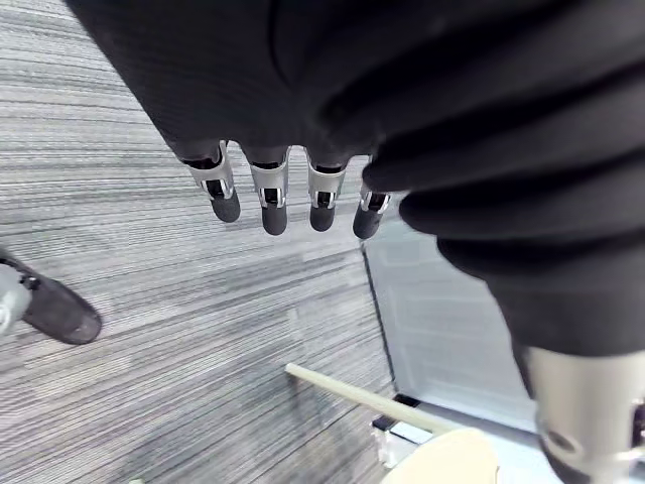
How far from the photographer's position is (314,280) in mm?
749

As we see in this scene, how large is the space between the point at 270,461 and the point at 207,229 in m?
0.511

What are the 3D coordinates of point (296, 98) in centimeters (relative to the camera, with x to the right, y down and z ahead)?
(-0.6, -3.0, 5.8)

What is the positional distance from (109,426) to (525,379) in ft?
2.048

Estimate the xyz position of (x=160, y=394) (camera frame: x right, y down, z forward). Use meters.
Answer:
(-0.295, 0.248, 0.531)

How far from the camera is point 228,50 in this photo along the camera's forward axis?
5.0cm

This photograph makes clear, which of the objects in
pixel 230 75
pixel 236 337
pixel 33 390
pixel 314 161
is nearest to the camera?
pixel 230 75

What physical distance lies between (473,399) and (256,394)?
53.0 centimetres

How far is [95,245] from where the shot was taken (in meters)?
0.481

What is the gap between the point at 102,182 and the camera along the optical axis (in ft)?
1.598

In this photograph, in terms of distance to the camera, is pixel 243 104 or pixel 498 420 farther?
pixel 498 420

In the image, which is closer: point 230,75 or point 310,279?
point 230,75

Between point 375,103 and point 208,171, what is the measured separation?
0.287 feet

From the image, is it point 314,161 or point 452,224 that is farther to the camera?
point 314,161

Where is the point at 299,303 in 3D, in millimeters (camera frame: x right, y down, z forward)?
(-72, 120, 719)

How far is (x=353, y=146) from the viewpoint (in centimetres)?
6.6

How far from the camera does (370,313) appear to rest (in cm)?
86.5

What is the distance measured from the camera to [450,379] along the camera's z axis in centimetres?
79.4

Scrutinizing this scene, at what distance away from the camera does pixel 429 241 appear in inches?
28.82

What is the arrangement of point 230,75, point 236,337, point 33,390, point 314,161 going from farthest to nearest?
point 236,337 → point 33,390 → point 314,161 → point 230,75

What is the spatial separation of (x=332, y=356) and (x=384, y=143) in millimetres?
768

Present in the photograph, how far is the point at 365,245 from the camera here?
866 millimetres

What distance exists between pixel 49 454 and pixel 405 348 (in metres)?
0.769
